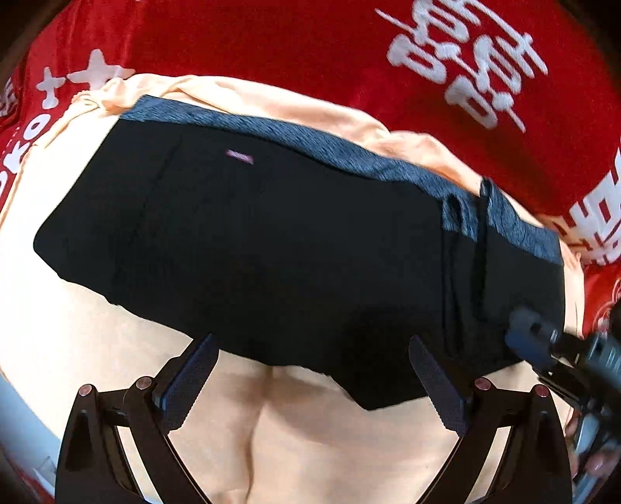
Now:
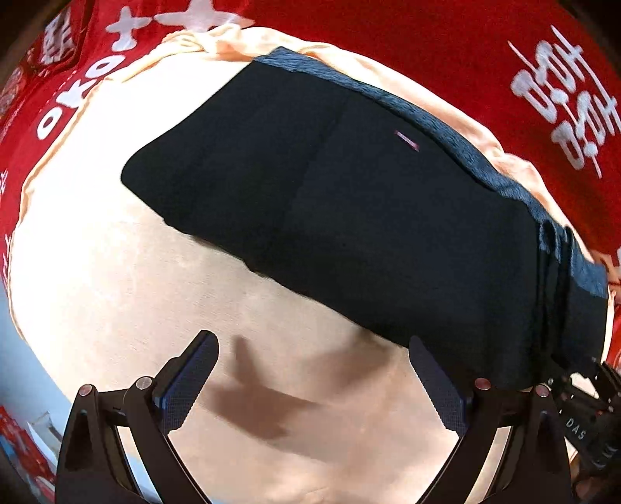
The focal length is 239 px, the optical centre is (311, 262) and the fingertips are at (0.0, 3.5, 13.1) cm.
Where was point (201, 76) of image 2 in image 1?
[89, 140]
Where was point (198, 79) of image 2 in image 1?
[87, 143]
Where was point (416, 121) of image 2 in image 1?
[251, 132]
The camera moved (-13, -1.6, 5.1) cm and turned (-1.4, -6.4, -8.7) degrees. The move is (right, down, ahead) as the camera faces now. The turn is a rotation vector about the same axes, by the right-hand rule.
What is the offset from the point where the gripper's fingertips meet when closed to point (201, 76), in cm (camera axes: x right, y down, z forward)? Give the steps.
Match in image 1: (89, 140)
Lens distortion: too large to triangulate
Depth ≈ 15.3 cm
Right of the camera ≈ -10.2 cm
Down from the camera ≈ -17.2 cm
Offset = (right, down, depth) - fingertips = (-10.2, -17.2, 15.3) - (0.0, 3.5, 13.1) = (-10.2, -20.7, 2.2) cm
Is that point where the fingertips would close? no
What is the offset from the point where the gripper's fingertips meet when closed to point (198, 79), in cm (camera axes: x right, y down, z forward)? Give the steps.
Match in image 1: (87, 143)
Lens distortion: too large to triangulate
Depth ≈ 15.2 cm
Right of the camera ≈ -10.3 cm
Down from the camera ≈ -16.8 cm
Offset = (right, down, depth) - fingertips = (-10.3, -16.8, 15.2) - (0.0, 3.5, 13.1) = (-10.3, -20.3, 2.1) cm
Is that point where the fingertips would close? no
